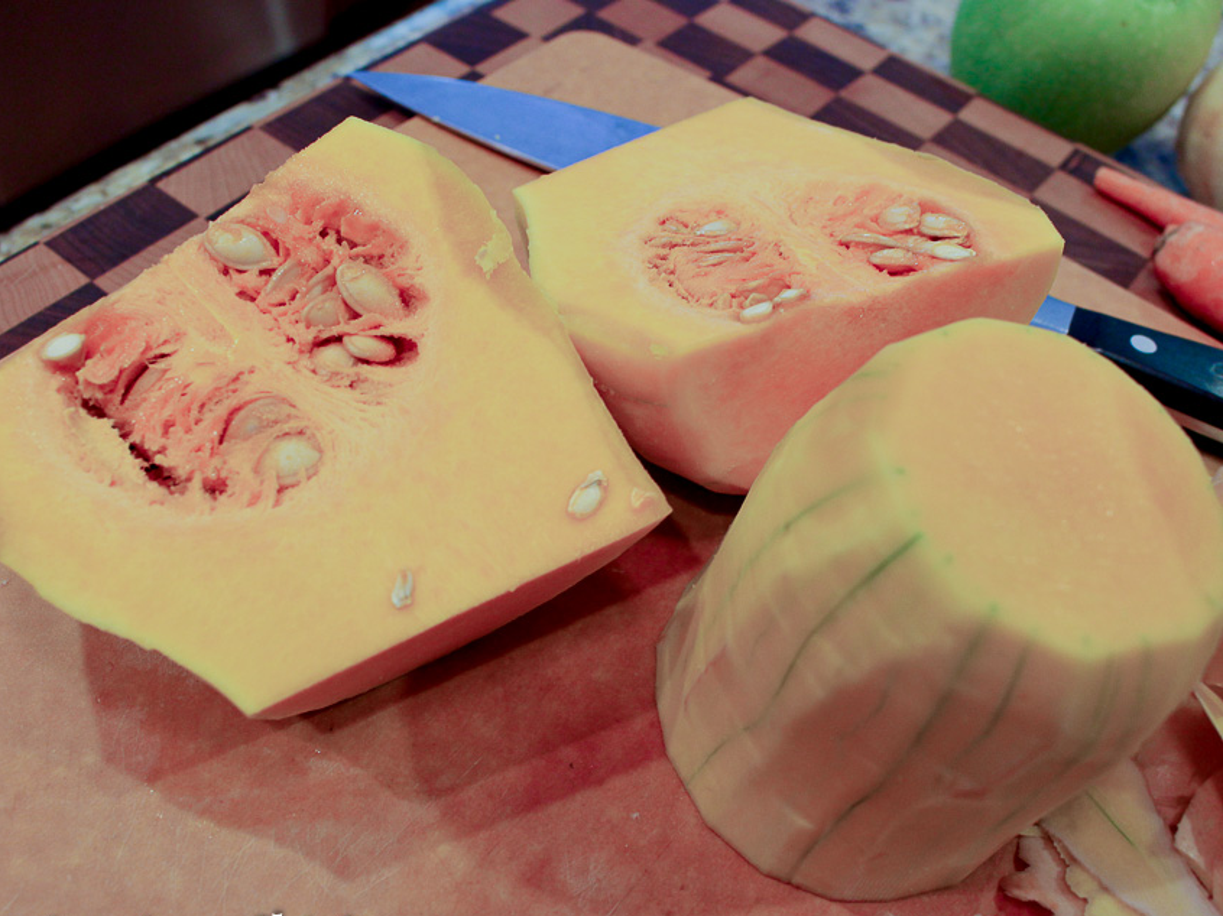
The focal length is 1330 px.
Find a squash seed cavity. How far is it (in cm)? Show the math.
Pixel: (229, 405)
Endpoints: (87, 457), (411, 252)
Size in the image = √((411 − 87)² + (457 − 252)²) = 383 px
Actual size ≈ 6.7 cm
Distance = focal length × actual size / size in the image = 1330 × 6.7 / 383 = 23.3 cm
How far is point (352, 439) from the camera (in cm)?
22.3
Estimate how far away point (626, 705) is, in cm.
24.1
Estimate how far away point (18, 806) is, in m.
0.220
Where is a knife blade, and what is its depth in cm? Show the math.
Pixel: (508, 117)
Endpoints: (349, 74), (655, 129)
Size in the image = √((655 − 349)² + (129 − 74)²) = 311 px
Actual size ≈ 7.6 cm
Distance = focal length × actual size / size in the image = 1330 × 7.6 / 311 = 32.5 cm
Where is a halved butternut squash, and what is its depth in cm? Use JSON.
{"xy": [305, 438], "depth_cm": 22.5}
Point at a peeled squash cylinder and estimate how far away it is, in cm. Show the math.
Pixel: (940, 610)
Endpoints: (727, 840), (1148, 398)
Size in the image = √((1148 − 727)² + (840 − 398)²) = 610 px
Actual size ≈ 8.4 cm
Distance = focal length × actual size / size in the image = 1330 × 8.4 / 610 = 18.3 cm
